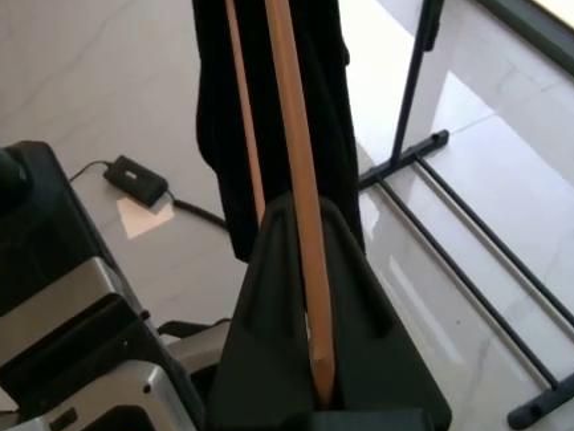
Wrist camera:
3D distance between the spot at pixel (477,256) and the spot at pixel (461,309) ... 0.6ft
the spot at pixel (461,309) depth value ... 4.1ft
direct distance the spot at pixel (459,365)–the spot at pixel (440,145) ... 2.4ft
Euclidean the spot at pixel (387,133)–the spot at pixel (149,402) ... 4.3ft
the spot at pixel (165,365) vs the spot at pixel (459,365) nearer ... the spot at pixel (165,365)
